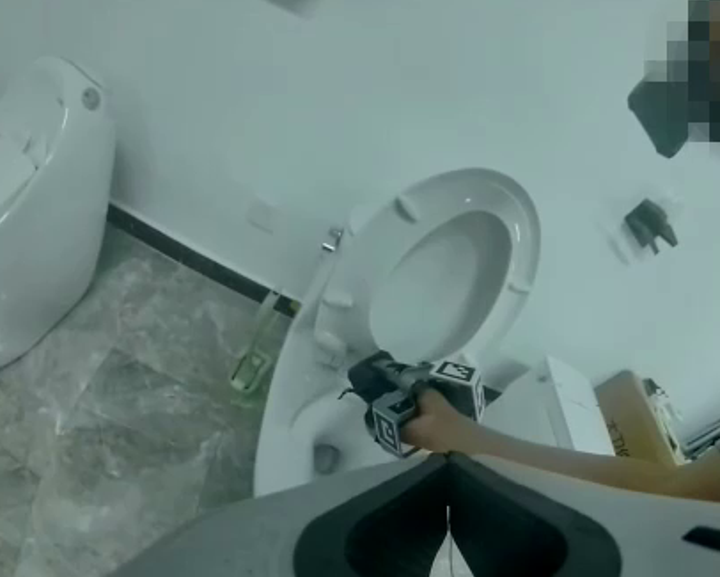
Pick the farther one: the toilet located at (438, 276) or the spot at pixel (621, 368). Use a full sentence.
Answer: Between the toilet located at (438, 276) and the spot at pixel (621, 368), the greater distance from the camera belongs to the spot at pixel (621, 368).
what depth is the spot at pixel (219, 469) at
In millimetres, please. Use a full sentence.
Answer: From where the picture was taken, the spot at pixel (219, 469) is about 601 mm away.
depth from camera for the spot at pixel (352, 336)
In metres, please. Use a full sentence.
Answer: Measured from the camera, the spot at pixel (352, 336) is 0.499 m away.
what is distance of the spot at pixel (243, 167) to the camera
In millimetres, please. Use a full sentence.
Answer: In camera coordinates, the spot at pixel (243, 167) has a depth of 748 mm.
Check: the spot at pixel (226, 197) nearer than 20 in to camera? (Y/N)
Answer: N
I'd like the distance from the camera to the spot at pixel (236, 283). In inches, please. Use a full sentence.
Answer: From the viewpoint of this photo, the spot at pixel (236, 283) is 39.0 in away.
